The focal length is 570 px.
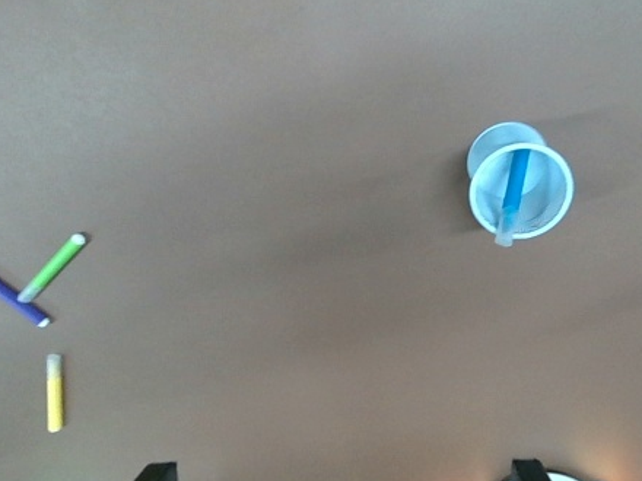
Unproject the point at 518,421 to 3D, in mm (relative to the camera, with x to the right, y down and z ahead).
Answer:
(256, 235, 698)

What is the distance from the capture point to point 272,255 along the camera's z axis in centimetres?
67.0

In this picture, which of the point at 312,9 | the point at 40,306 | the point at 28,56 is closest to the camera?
the point at 312,9

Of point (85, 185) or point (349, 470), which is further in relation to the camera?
point (349, 470)

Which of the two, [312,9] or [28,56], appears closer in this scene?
[312,9]

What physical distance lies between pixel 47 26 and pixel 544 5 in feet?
1.631

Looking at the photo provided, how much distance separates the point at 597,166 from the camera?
55.8 centimetres

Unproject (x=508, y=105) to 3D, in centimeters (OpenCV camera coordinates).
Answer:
(18.8, -13.5, 55.4)

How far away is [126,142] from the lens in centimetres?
65.0

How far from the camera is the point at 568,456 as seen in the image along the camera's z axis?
27.78 inches

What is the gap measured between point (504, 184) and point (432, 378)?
10.47 inches

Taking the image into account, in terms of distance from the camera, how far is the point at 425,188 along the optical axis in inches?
23.79

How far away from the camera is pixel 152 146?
0.645m

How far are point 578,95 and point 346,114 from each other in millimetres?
233

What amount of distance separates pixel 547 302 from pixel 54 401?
67.0cm

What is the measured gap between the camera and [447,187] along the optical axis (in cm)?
59.9

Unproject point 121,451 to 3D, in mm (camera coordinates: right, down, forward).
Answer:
(-289, 309, 844)

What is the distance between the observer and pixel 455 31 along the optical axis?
1.766 feet

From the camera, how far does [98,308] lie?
74.6cm

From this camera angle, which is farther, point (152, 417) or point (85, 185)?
point (152, 417)

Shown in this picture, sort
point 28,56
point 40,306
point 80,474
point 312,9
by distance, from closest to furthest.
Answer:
point 312,9 < point 28,56 < point 40,306 < point 80,474

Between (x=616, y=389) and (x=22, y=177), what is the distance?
29.60 inches

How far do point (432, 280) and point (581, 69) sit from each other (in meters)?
0.272
